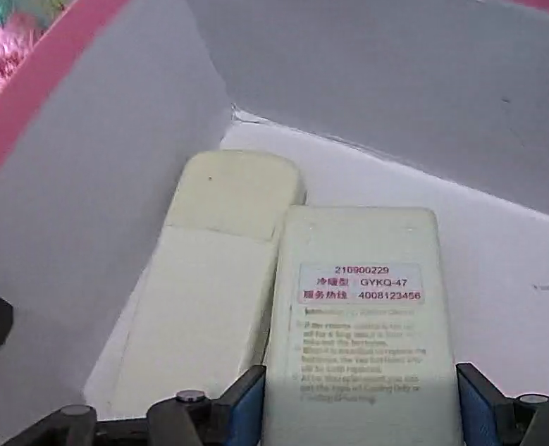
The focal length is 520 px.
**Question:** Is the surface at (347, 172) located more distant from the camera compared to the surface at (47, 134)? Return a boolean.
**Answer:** True

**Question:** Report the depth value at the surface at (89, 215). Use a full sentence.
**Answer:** In this image, the depth of the surface at (89, 215) is roughly 7.1 in.

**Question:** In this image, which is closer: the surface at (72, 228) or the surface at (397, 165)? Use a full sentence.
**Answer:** Of the surface at (72, 228) and the surface at (397, 165), the one in front from the camera's view is the surface at (72, 228).

